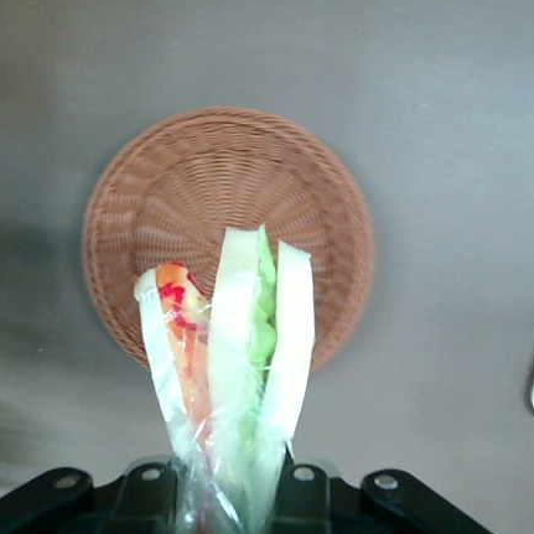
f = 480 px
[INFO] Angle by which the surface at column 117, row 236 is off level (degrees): 55
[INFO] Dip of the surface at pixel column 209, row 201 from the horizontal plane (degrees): 1
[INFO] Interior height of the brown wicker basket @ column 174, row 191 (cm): 4.6
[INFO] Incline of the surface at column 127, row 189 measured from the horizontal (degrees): 55
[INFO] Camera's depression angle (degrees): 78
